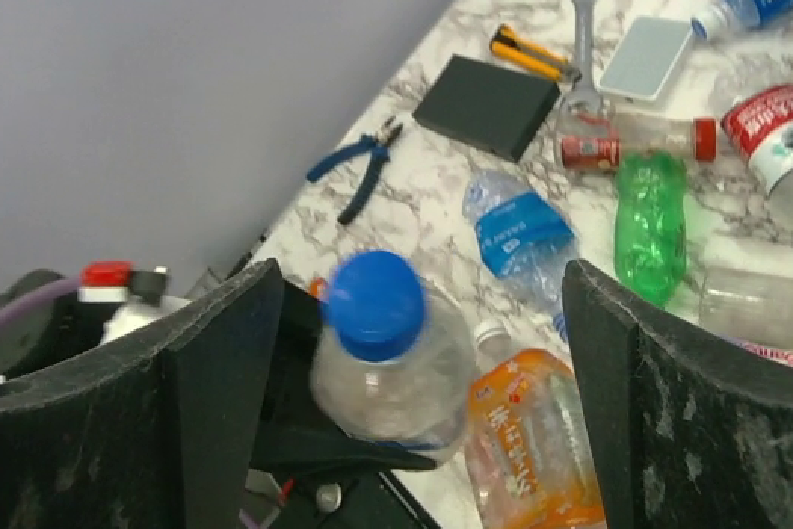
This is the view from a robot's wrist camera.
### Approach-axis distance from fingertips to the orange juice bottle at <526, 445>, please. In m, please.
0.069 m.

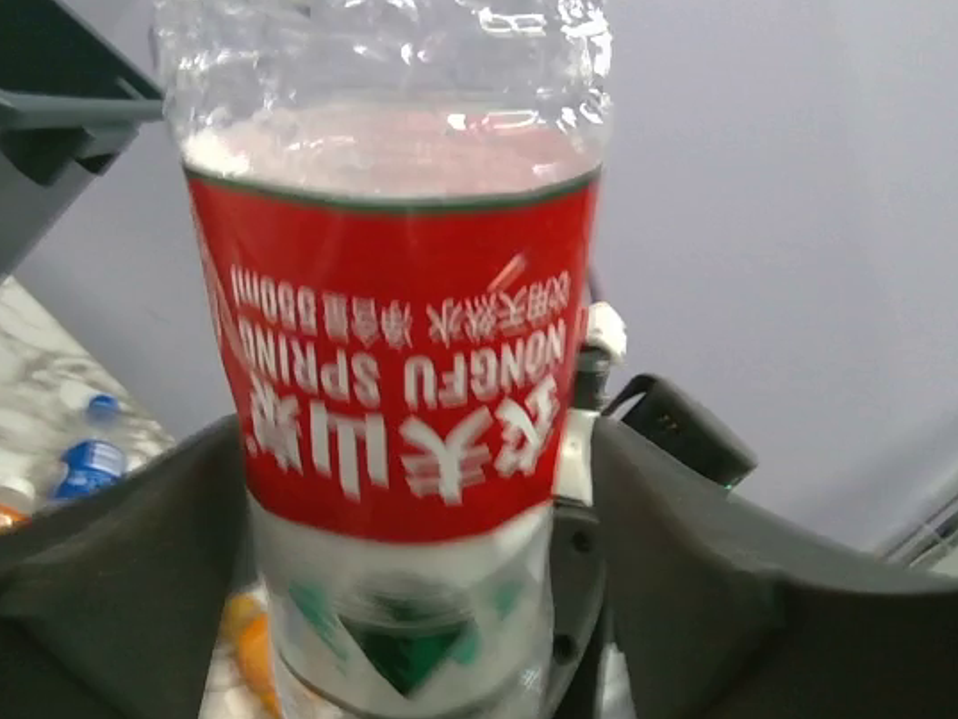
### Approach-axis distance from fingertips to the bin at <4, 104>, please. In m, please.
0.196 m.

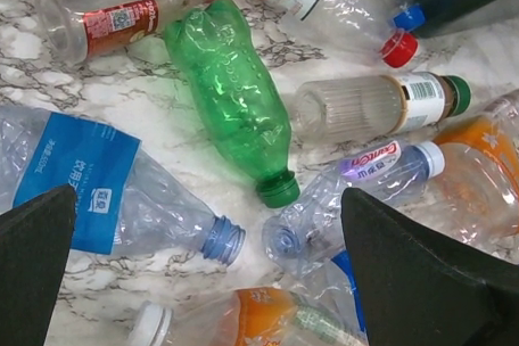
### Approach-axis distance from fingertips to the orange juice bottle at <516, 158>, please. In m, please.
0.152 m.

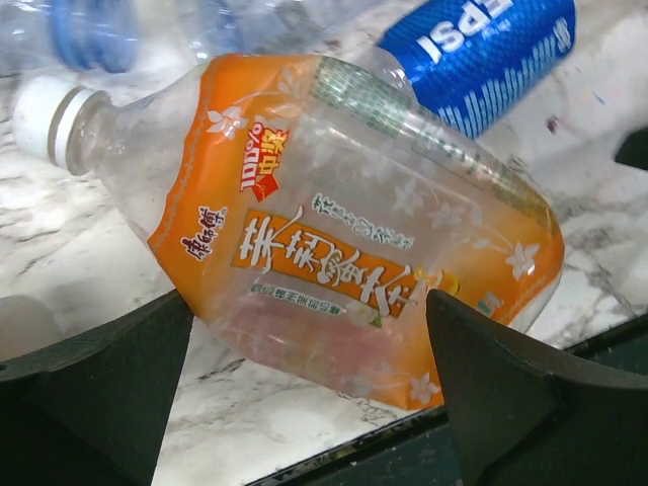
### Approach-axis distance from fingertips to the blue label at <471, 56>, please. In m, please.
0.083 m.

